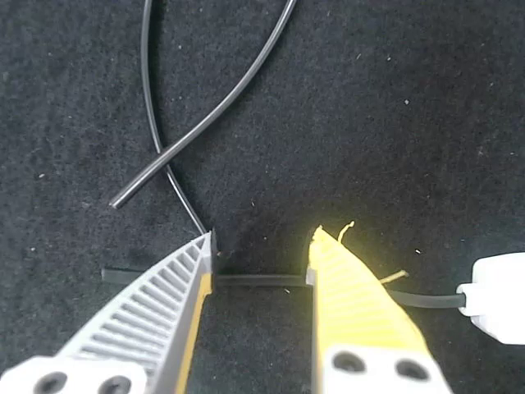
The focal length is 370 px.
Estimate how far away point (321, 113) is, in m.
0.14
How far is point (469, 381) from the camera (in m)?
0.15
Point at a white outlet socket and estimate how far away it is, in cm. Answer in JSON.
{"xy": [496, 295], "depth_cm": 13.6}
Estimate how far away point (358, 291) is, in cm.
9.5
